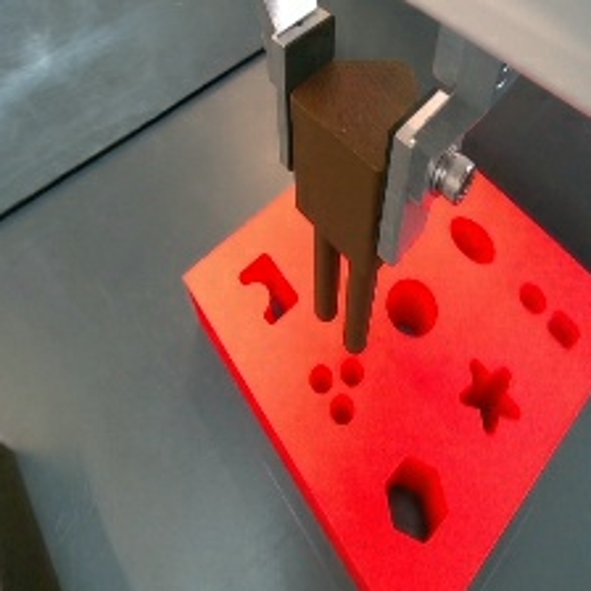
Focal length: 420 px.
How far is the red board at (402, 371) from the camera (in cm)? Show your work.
Physical span ≈ 23.1 cm
Endpoints: (289, 463), (559, 247)
Span in pixels = √((559 − 289)² + (463 − 247)²) = 346 px
Depth = focal length × physical span ÷ span in pixels = 420 × 23.1 ÷ 346 = 28.0 cm
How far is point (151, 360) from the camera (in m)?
0.324
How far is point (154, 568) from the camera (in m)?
0.263
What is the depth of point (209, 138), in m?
0.430
